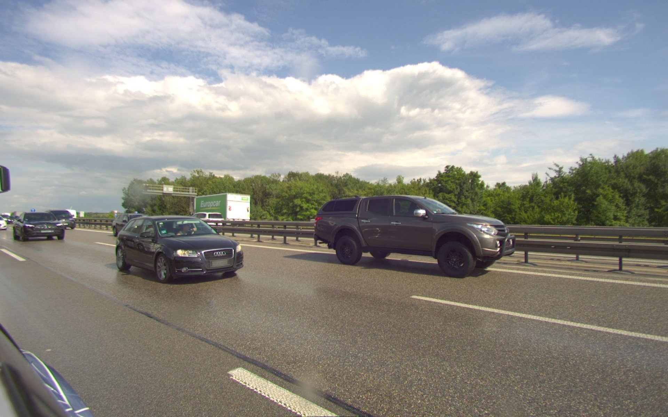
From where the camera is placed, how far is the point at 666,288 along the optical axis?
6.13m

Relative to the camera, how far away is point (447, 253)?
7600 mm

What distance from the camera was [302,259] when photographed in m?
10.7

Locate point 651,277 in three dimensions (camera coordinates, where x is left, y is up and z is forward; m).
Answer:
(-6.84, -1.44, 7.35)

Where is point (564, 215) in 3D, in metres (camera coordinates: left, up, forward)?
(-29.40, -0.98, 43.28)

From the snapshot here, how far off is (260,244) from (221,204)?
18.6 metres

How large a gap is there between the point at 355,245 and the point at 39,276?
25.5 feet

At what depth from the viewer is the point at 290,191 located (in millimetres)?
64424

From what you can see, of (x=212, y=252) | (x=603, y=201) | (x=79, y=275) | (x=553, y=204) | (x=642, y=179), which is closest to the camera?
(x=212, y=252)

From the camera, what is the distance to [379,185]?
6630 cm

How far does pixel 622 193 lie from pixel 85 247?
2173 inches

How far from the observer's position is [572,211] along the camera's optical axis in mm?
41260

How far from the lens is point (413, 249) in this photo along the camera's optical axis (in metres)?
8.20

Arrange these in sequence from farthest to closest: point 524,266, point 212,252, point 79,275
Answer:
point 524,266 → point 79,275 → point 212,252

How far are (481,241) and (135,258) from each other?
7.97 metres

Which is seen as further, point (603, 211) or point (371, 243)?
point (603, 211)

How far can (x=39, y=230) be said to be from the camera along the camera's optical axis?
1985 centimetres

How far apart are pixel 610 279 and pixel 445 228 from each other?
11.0ft

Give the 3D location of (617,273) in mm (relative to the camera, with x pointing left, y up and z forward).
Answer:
(-6497, -1450, 7819)

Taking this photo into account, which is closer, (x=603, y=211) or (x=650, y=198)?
(x=603, y=211)

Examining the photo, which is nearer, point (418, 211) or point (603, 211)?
point (418, 211)

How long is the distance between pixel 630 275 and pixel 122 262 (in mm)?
11720

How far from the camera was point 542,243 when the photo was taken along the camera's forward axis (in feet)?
29.4
